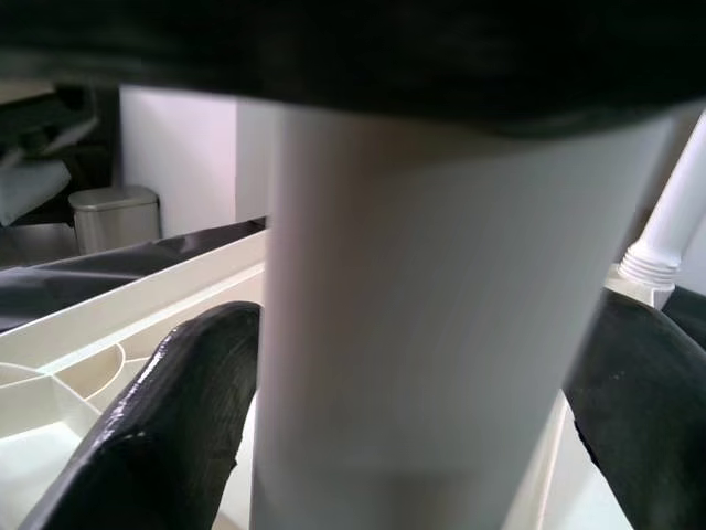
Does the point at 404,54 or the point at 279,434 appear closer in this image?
the point at 404,54

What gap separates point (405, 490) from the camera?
0.062 meters

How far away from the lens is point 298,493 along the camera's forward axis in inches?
2.64

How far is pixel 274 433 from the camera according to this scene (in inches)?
2.70

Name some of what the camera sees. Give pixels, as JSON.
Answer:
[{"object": "leg", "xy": [441, 330]}]

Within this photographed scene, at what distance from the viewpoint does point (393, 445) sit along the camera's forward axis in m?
0.060

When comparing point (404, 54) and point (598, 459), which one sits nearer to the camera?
point (404, 54)

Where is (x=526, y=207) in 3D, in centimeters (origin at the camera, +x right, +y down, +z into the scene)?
(2.0, -0.6, 5.2)

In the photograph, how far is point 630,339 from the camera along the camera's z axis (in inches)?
2.75

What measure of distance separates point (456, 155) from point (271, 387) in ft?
0.141

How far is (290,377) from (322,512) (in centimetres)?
2.1

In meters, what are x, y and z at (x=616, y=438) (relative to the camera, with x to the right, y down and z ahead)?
(0.042, 0.028, 0.071)

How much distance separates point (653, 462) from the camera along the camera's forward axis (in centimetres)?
6.4

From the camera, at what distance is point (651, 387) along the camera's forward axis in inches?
2.55

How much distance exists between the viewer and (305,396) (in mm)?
62
